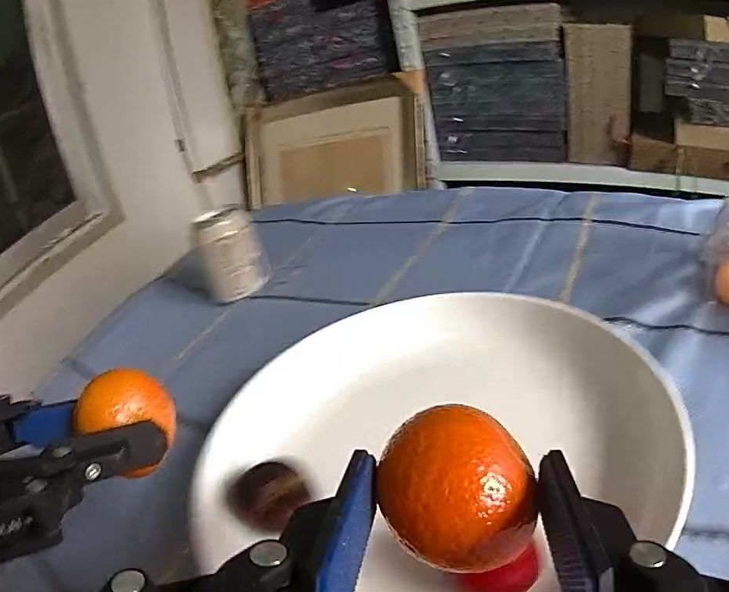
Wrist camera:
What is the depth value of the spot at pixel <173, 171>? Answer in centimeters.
Close to 144.9 centimeters.
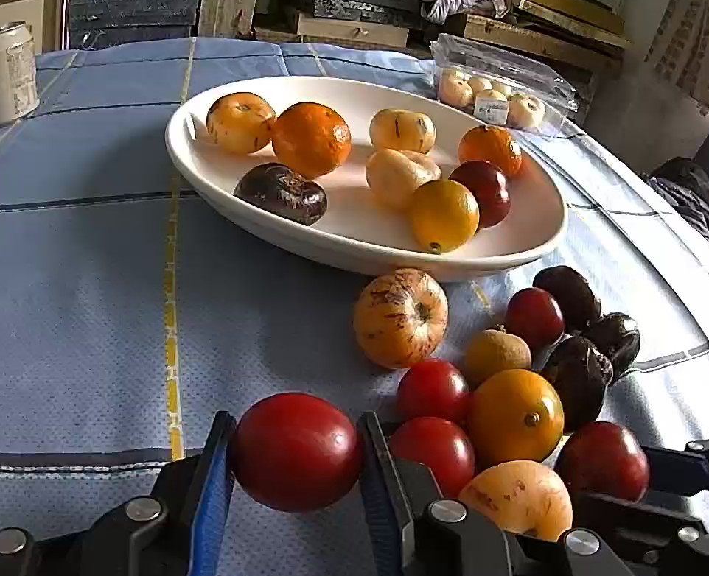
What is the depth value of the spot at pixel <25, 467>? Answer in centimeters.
Close to 11.7 centimeters.
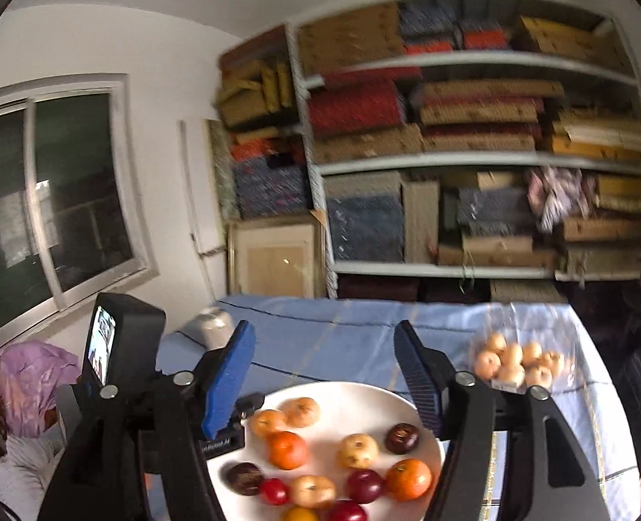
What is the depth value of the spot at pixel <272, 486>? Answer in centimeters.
Close to 19.7 centimeters.
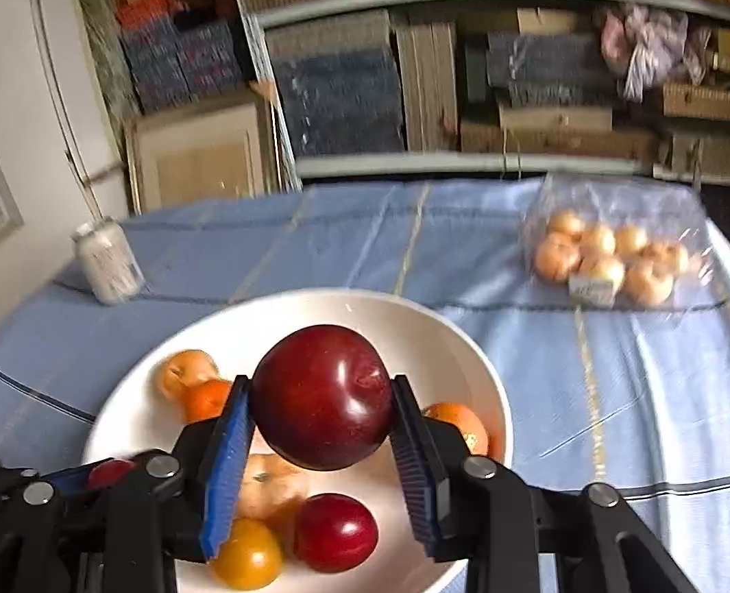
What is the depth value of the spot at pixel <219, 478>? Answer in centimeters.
Close to 7.7 centimeters.
